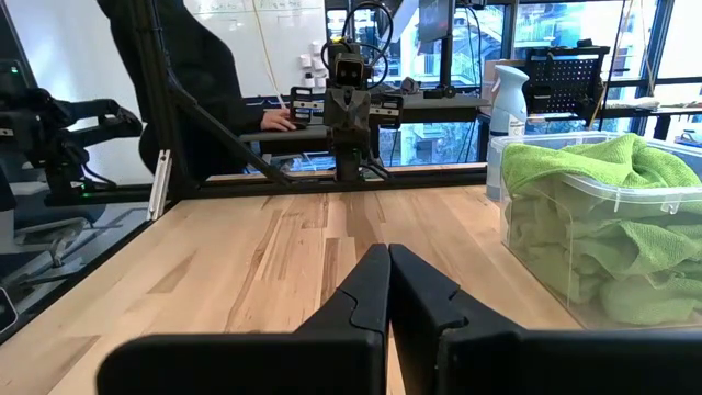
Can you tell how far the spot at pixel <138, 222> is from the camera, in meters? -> 0.647 meters.
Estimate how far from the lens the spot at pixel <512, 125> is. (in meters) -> 0.630 meters.
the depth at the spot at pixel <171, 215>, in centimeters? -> 67.7 centimeters.
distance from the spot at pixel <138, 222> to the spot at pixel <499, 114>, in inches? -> 27.0 inches.
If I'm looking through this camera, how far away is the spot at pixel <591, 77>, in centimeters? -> 221.2 centimeters.
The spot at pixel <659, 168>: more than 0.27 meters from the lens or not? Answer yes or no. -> Yes.
